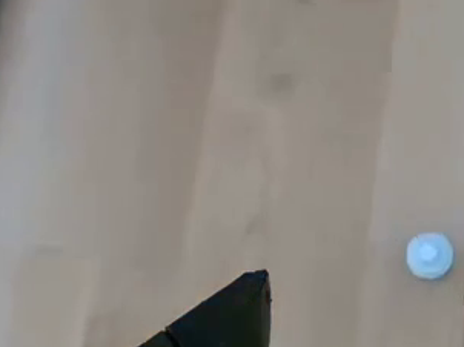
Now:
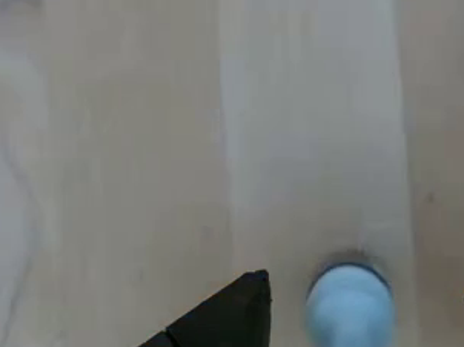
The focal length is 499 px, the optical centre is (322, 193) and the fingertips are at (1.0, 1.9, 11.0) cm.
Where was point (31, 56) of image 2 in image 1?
[283, 112]
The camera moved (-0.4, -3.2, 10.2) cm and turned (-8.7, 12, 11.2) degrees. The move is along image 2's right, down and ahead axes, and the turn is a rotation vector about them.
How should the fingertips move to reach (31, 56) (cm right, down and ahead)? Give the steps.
Match in image 1: (283, 112)
Lens distortion: small
Corrected for the turn = (283, 112) rotated by (8.7, -12, -11.2) degrees = (147, 47)
Shift in x = 147 - 31 = 116 px
Pixels from centre = 147 - 322 = -175 px
Depth = (focal length * move right - pixels from centre * move ahead) / shift = (499 * (-0.4) - (-175) * 10.2) / 116 = (-199.6 - (-1785)) / 116 = 1585.4 / 116 = 13.7 cm
Right of the camera = (x - centre x) * depth / focal length = (31 - 322) * 13.7 / 499 = -8.0 cm
Down from the camera = (y - centre y) * depth / focal length = (56 - 193) * 13.7 / 499 = -3.8 cm
Offset = (right, down, depth) - fingertips = (-8.0, -3.8, 13.7) - (1.0, 1.9, 11.0) = (-9.0, -5.7, 2.7) cm
Would closing now pinch that exact spot? no
